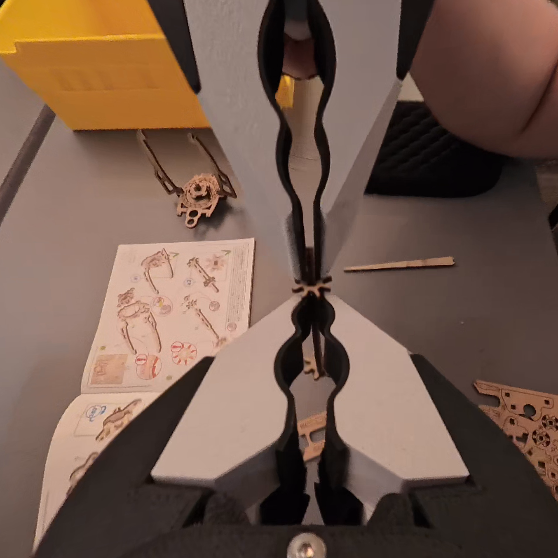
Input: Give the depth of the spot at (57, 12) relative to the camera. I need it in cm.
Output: 48.7 cm
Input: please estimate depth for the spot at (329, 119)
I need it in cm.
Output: 10.6 cm
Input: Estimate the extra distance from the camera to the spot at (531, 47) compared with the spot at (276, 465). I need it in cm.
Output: 18.9 cm
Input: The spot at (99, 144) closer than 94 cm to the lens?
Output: yes
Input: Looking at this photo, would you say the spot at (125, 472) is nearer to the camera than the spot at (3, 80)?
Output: yes
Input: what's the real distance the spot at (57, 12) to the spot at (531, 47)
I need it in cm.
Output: 52.6 cm
